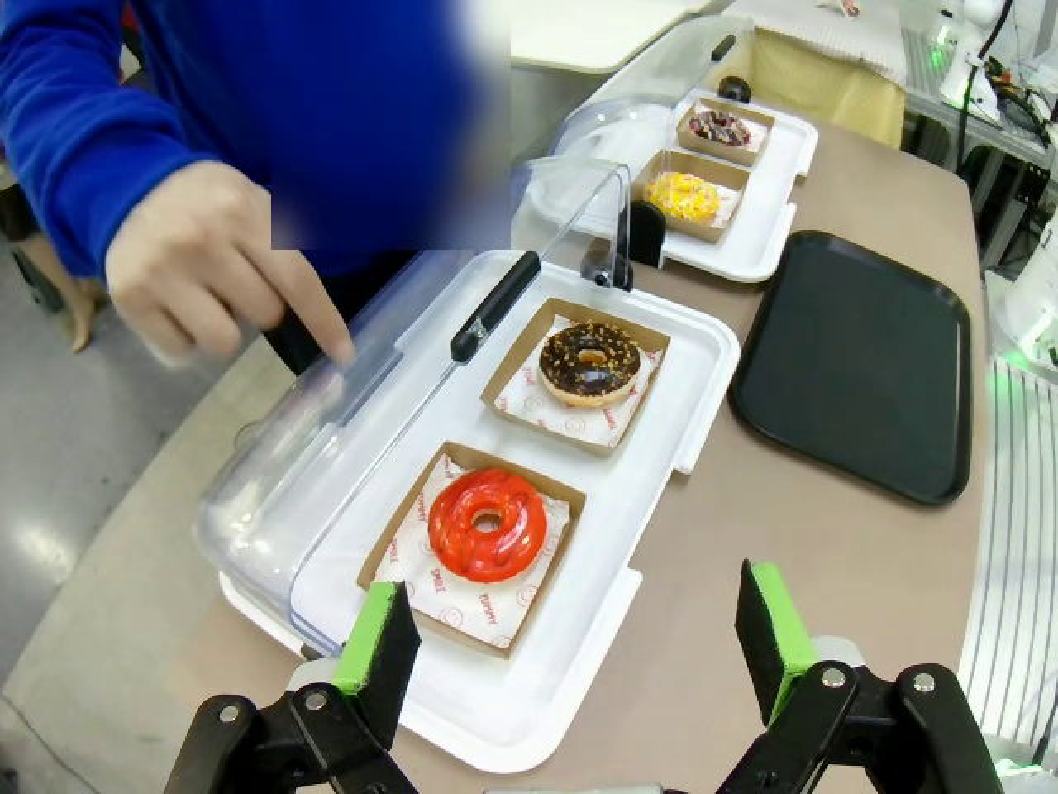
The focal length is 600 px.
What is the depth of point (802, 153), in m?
0.788
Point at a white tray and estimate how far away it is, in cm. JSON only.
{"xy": [748, 255], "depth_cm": 66.6}
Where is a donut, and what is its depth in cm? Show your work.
Location: (480, 554)
Edge pixels: (446, 567), (529, 484)
Span in the image = √((529 - 446)² + (567 - 484)²) = 117 px
Actual span ≈ 9.0 cm
Distance = focal length × actual span / span in the image = 600 × 9.0 / 117 = 46.2 cm
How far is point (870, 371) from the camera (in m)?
0.566
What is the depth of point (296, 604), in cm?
44.4
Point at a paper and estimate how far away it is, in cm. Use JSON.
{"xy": [490, 612], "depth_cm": 43.9}
